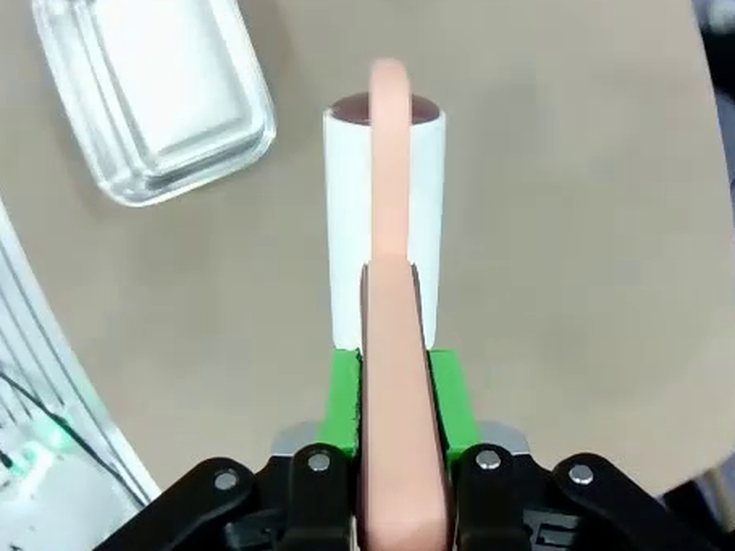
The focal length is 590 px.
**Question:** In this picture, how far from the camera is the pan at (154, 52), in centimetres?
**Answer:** 39.1 centimetres.

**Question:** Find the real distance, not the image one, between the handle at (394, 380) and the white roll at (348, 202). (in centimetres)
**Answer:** 8.6 centimetres.

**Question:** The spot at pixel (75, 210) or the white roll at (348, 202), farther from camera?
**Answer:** The spot at pixel (75, 210).

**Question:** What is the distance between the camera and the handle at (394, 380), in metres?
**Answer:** 0.139 metres.

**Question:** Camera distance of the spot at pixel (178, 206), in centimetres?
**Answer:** 43.3 centimetres.

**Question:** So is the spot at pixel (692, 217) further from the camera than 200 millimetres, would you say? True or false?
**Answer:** True.

